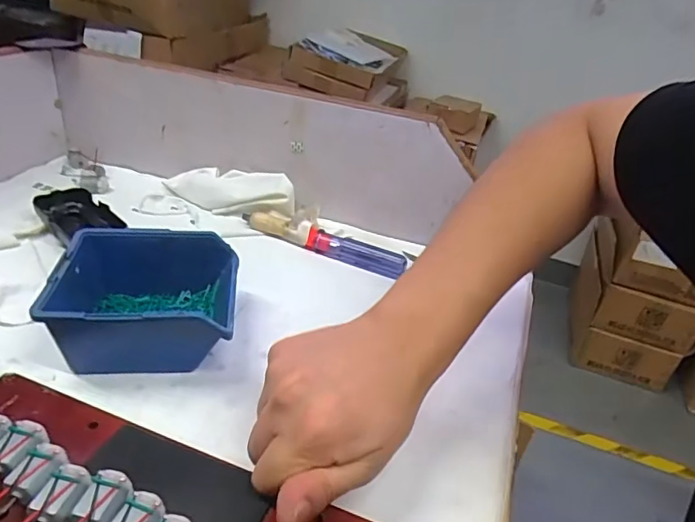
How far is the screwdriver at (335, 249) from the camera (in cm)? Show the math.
Edges: (244, 214), (404, 272)
Physical span across the view ≈ 17.3 cm
Span in the image = √((404 − 244)² + (272 − 214)²) = 170 px
Focal length ≈ 530 px
Depth = focal length × physical span / span in the image = 530 × 17.3 / 170 = 53.9 cm
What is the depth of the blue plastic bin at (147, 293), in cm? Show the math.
Edges: (29, 308), (235, 308)
Physical span across the view ≈ 15.3 cm
Span in the image = 235 − 29 = 206 px
Depth = focal length × physical span / span in the image = 530 × 15.3 / 206 = 39.4 cm
